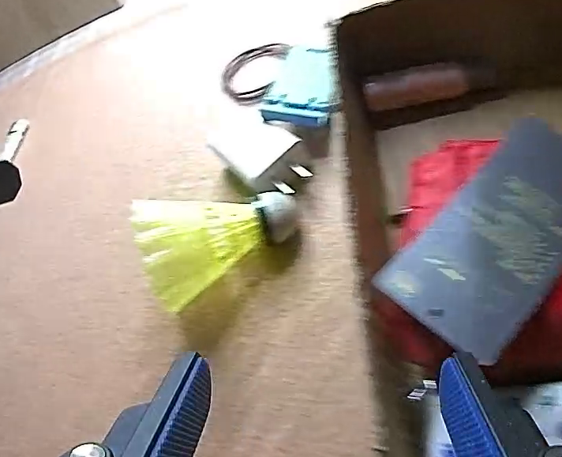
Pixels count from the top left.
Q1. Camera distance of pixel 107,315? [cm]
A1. 27.8 cm.

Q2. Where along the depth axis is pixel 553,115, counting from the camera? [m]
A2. 0.221 m.

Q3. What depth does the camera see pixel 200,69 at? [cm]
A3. 35.3 cm.

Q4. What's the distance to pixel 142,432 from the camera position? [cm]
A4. 8.5 cm.

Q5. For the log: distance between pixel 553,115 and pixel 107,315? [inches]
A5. 10.9 in.

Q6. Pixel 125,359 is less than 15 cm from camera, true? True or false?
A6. False.

